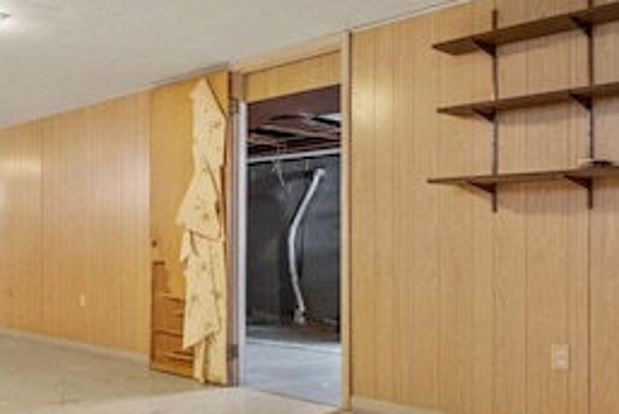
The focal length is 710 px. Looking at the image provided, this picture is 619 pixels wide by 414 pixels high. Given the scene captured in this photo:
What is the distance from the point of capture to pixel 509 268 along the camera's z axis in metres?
4.33

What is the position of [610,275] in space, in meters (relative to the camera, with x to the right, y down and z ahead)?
(1.46, 0.37, 4.02)

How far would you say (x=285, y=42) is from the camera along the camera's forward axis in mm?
5310

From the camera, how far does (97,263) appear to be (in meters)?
6.86

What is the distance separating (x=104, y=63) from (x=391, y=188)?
8.19ft

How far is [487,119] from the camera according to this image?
14.6ft

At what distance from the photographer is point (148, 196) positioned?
6.37 meters

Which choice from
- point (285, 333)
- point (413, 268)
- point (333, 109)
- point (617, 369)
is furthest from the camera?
point (285, 333)

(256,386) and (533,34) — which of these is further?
(256,386)

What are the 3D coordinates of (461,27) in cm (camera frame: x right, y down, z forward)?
(83, -104, 458)

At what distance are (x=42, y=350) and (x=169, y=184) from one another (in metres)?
2.46

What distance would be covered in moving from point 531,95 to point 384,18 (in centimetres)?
113

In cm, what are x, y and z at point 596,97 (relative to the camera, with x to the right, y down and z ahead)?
(138, -54, 408)

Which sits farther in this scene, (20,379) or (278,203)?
(278,203)

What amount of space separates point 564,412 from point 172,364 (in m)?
3.13

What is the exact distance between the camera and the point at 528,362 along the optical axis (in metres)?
4.22

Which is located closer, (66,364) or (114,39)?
(114,39)

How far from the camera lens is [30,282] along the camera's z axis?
7.72 m

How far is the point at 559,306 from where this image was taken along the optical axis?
164 inches

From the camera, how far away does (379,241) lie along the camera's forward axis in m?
4.84

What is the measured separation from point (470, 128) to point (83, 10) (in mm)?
2427

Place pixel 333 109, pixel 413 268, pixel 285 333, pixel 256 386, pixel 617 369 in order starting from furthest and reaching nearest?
pixel 285 333
pixel 333 109
pixel 256 386
pixel 413 268
pixel 617 369

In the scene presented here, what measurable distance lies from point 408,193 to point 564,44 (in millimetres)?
1159
